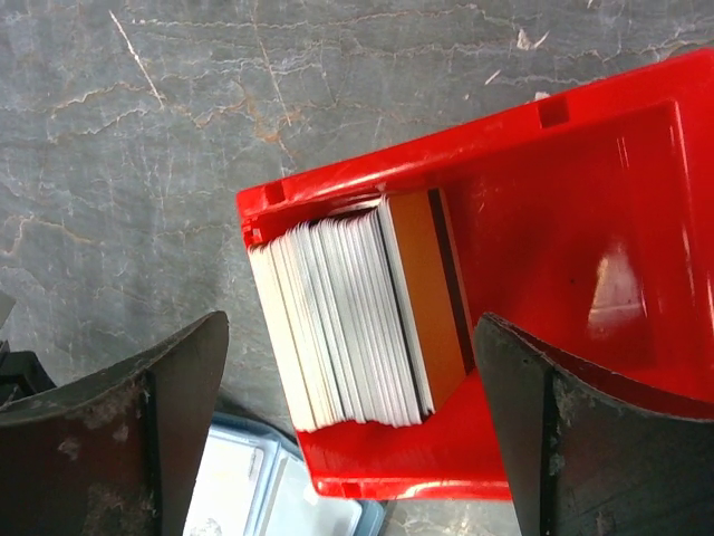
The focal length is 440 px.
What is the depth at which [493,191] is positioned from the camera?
194mm

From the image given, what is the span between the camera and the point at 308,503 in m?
0.27

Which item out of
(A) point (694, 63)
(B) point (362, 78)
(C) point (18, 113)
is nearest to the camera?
(A) point (694, 63)

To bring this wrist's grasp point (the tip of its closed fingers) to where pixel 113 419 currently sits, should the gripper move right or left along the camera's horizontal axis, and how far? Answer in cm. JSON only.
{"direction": "left", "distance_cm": 4.2}

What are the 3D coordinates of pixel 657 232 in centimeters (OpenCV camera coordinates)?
(12.1, -1.5, 17.3)

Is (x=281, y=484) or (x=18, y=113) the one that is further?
(x=18, y=113)

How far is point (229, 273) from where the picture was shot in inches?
10.47

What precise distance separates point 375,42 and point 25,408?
19.6 centimetres

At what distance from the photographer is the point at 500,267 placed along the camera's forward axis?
0.20 meters

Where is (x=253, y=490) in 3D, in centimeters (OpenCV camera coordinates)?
(-6.3, 13.8, 27.2)

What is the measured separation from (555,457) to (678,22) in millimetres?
166

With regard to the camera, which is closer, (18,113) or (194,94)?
(194,94)

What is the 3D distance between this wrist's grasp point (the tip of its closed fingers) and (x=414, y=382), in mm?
40

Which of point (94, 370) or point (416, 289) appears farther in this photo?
point (94, 370)

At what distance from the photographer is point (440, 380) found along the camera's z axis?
0.17m

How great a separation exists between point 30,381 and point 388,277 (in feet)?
0.69

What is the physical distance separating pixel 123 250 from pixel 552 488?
295 mm

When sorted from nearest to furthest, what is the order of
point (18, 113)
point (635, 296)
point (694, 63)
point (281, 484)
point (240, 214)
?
point (694, 63)
point (240, 214)
point (635, 296)
point (281, 484)
point (18, 113)

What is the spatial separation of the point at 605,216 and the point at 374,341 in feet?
0.36

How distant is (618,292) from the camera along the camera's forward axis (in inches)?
7.19

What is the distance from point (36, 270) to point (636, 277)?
404 mm

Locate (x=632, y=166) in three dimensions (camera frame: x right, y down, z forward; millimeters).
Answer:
(110, -41, 172)

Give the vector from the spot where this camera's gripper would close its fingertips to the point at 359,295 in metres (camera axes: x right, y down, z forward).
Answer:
(0.004, -0.008, 0.021)

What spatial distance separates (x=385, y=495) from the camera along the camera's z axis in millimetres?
157

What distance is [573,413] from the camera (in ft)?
0.27

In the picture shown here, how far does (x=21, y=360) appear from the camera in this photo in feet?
0.78

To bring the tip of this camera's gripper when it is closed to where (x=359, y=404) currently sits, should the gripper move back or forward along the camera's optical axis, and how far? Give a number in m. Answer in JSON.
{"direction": "forward", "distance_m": 0.031}
